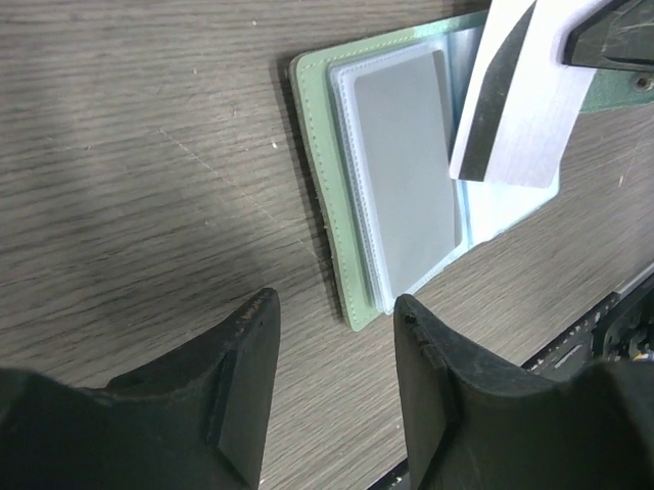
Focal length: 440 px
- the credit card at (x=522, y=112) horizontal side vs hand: Right
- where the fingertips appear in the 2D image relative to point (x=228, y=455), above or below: Above
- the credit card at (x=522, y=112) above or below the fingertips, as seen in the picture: Above
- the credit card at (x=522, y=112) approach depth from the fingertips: 80 mm
